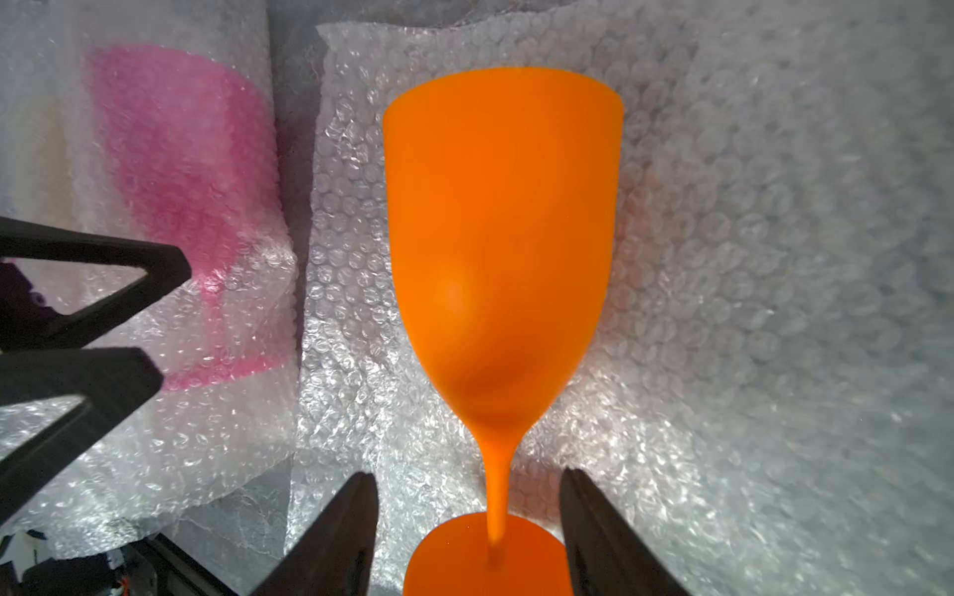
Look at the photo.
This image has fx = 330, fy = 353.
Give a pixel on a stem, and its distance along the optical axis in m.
(496, 490), 0.111 m
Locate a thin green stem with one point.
No thin green stem in view
